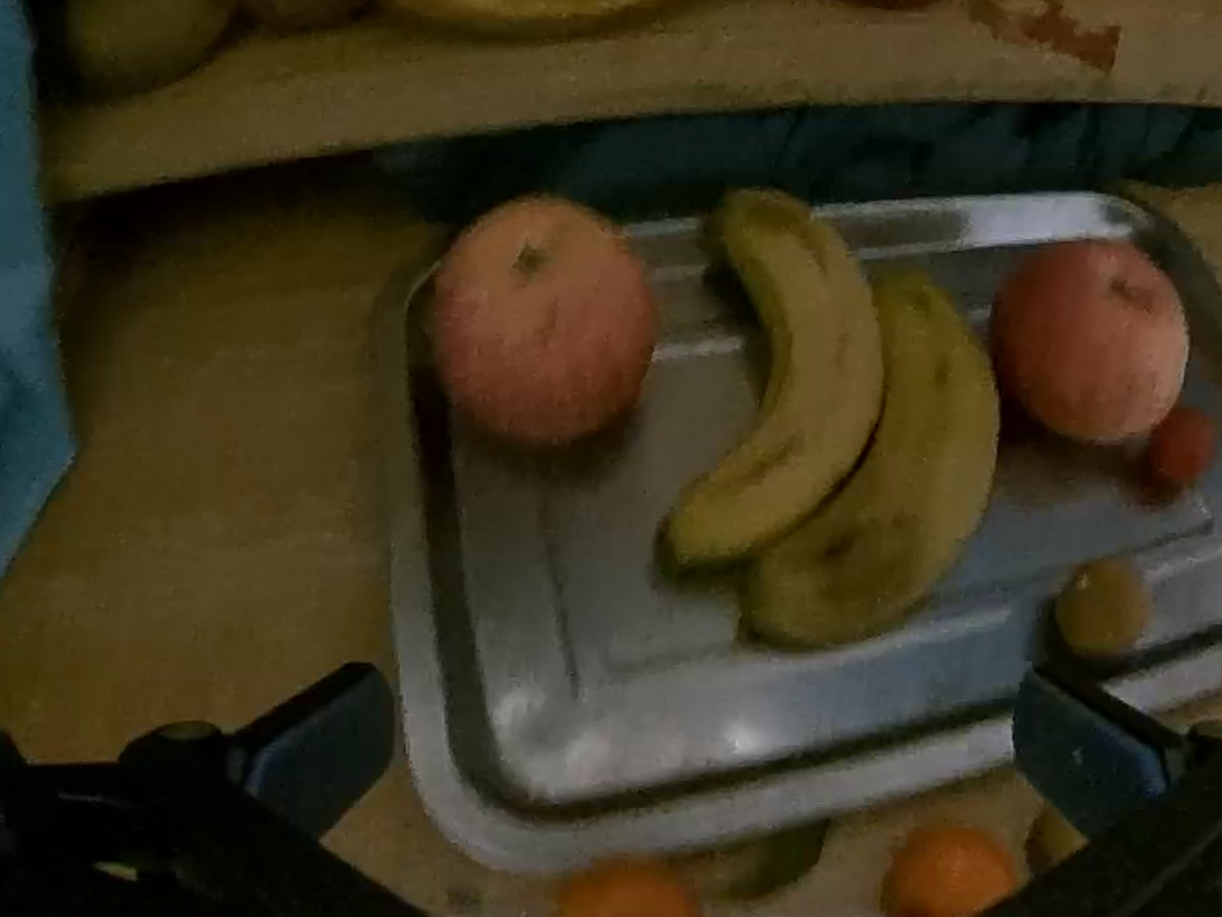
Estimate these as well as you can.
Query: I'm curious, is the red apple seen at <539, 318> wider than 0.02 m?
1: Yes 2: No
Result: 1
Query: Relative to the red apple seen at <539, 318>, where is the tray seen at <590, 703> along the camera's left/right, up/down and forward/back axes?
1: right by 0.013 m; up by 0.101 m; back by 0.001 m 2: right by 0.013 m; down by 0.101 m; back by 0.001 m
Result: 2
Query: If the robot picked up the orange seen at <619, 897> and carried it over to the tray seen at <590, 703>, would it move up or down in the image?
1: down 2: up
Result: 2
